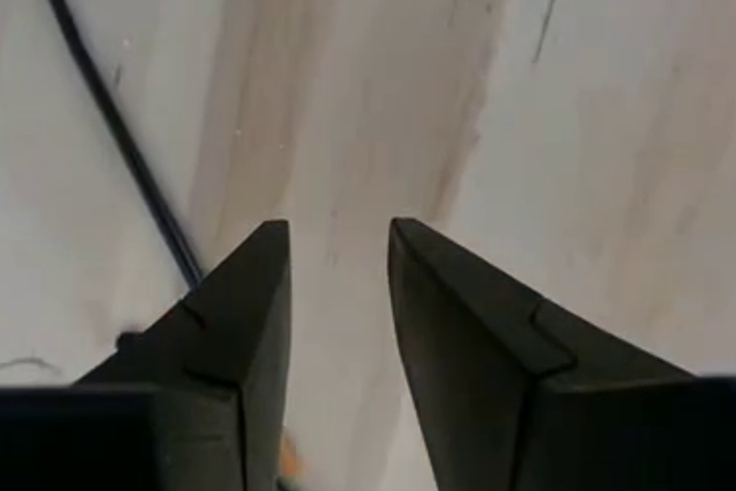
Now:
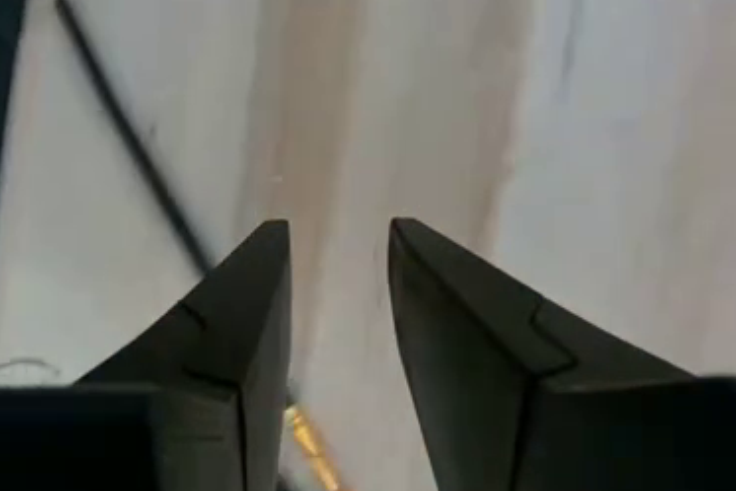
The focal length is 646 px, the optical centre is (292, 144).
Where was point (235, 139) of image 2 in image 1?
[199, 90]
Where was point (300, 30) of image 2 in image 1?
out of view
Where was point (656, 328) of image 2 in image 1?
[612, 310]
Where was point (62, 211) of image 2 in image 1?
[29, 152]
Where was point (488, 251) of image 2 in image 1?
[450, 223]
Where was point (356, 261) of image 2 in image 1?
[312, 220]
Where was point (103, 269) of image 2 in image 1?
[67, 210]
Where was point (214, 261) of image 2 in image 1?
[174, 215]
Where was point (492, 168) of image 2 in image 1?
[456, 136]
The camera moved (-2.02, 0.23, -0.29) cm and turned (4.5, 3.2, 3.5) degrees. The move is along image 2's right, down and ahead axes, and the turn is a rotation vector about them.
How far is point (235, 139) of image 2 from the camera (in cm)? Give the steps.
In image 1: (199, 90)
Lens distortion: small
Without the rotation = (199, 90) rotated by (-4.5, -3.2, -3.5) degrees = (161, 147)
Disparity in x = 161 - 235 = -74 px
Pixels from centre = 161 - 292 = -131 px
Depth = (focal length * move right - pixels from centre * move ahead) / disparity = (646 * (-2.02) - (-131) * (-0.29)) / (-74) = (-1304.92 - 37.99) / (-74) = -1342.91 / (-74) = 18.1 cm
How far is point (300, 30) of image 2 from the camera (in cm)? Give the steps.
In image 1: out of view, so can't triangulate
Estimated depth ~ 17.8 cm
